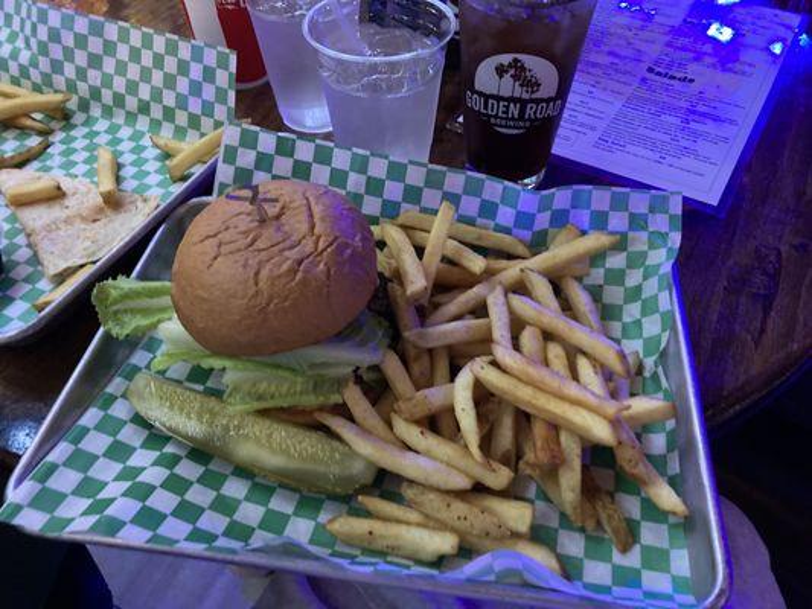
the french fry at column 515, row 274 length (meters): 0.101
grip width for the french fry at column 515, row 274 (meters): 0.008
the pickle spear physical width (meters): 0.025
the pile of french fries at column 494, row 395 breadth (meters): 0.142
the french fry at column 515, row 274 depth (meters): 0.509
